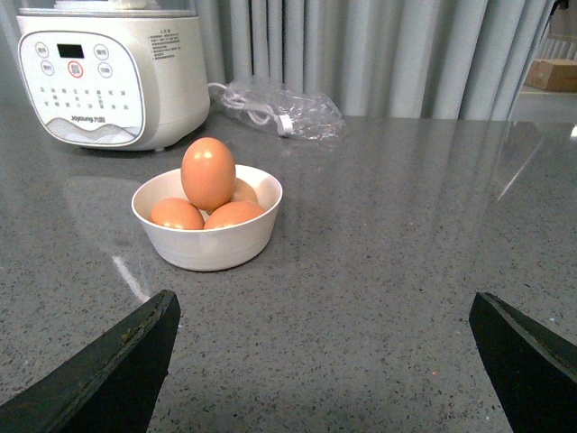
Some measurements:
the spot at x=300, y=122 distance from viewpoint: 55.0 centimetres
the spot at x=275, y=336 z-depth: 22.5 centimetres
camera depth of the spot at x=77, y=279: 26.8 centimetres
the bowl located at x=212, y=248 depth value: 25.4 centimetres
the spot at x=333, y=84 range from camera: 68.9 centimetres
